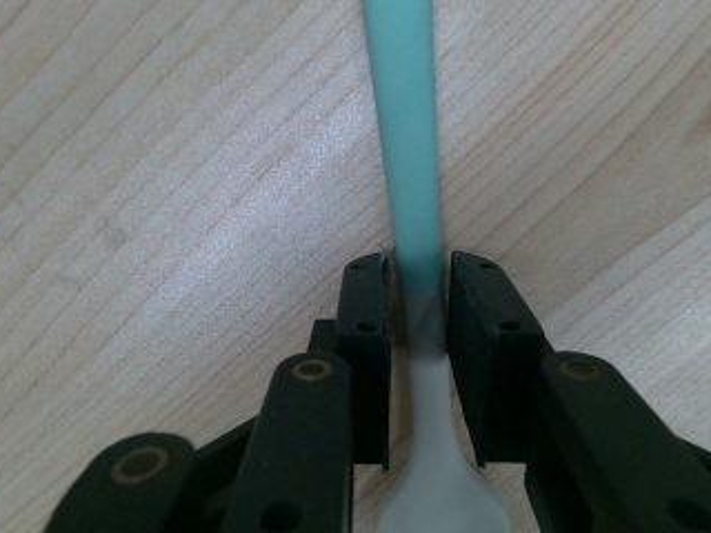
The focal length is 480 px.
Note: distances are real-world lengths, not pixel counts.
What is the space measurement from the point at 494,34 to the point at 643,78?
0.033 meters

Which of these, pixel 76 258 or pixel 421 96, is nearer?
pixel 421 96

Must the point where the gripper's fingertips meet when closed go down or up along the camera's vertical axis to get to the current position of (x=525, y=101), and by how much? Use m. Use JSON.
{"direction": "up", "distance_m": 0.042}

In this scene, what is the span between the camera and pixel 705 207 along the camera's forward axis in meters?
0.103

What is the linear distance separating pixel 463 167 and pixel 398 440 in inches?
2.39

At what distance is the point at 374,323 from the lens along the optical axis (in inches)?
2.92

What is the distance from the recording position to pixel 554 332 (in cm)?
10.9

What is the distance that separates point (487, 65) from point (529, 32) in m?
0.011

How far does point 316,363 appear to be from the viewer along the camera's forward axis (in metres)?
0.071

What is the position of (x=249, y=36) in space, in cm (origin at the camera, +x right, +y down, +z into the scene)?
(-2.3, -5.0, 10.5)

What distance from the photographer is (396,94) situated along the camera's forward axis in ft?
0.286

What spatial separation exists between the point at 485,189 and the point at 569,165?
0.063 ft

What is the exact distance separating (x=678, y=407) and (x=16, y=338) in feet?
0.522

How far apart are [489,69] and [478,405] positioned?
7.0 cm

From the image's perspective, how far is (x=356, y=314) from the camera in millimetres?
76

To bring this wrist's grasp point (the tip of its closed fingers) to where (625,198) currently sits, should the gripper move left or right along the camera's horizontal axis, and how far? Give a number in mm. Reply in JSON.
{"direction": "right", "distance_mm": 46}

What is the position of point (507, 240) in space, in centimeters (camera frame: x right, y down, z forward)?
(3.4, -0.6, 10.8)

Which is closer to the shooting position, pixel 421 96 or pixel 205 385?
pixel 421 96

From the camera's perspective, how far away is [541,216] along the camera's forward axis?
0.106m

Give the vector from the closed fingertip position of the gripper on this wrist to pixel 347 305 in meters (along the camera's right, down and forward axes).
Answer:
(-0.015, 0.000, -0.034)

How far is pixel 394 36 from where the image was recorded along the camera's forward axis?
0.084 m

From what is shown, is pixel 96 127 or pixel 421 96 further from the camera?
pixel 96 127

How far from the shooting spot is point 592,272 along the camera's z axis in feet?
0.351

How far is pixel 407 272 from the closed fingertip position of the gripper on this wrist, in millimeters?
20

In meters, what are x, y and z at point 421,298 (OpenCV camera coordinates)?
(0.013, 0.006, 0.093)
